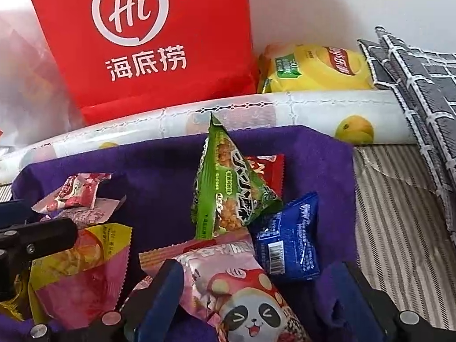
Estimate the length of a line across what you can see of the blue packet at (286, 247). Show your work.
Physical size ≈ 5.2 cm
Endpoints: (285, 206), (287, 281)
Size in the image = sqrt((287 - 285)^2 + (281 - 206)^2) = 75 px
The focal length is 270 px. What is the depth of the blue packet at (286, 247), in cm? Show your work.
Distance = focal length * physical size / size in the image = 270 * 5.2 / 75 = 18.7 cm
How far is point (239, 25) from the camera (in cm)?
21.1
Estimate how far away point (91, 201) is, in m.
0.20
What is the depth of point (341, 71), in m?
0.29
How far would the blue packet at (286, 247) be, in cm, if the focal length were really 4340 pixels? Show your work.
Distance = focal length * physical size / size in the image = 4340 * 5.2 / 75 = 300.9 cm
